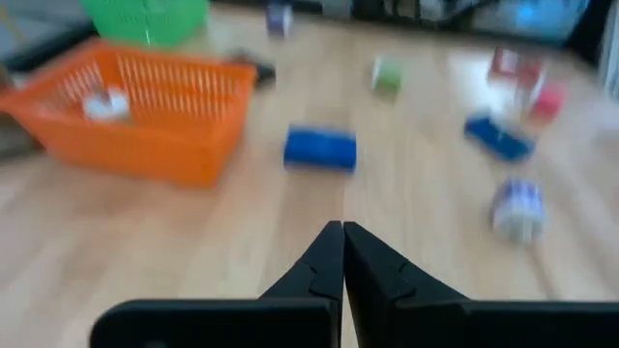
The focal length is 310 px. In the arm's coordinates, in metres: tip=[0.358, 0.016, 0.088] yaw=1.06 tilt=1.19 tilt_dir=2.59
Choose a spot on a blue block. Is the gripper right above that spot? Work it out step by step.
Blue block: pixel (319, 149)
Where the gripper would land: (313, 340)
Offset right in the picture ≈ 0.002 m
Offset up in the picture ≈ 0.147 m
Picture right, in the arm's axes = (cos(yaw), sin(yaw)) = (cos(1.06), sin(1.06)) = (0.489, 0.872)
Picture up, in the arm's axes = (-sin(yaw), cos(yaw)) = (-0.872, 0.489)
Move = offset right × picture right + offset up × picture up = 0.002 × (0.489, 0.872) + 0.147 × (-0.872, 0.489) = (-0.127, 0.074) m
Goal = tip + move = (0.358, 0.016) + (-0.127, 0.074) = (0.231, 0.090) m
Length of the move = √((-0.127)² + 0.074²) = 0.147 m
Lined up (within 0.02 m)? 0.147 ≥ 0.02, so no
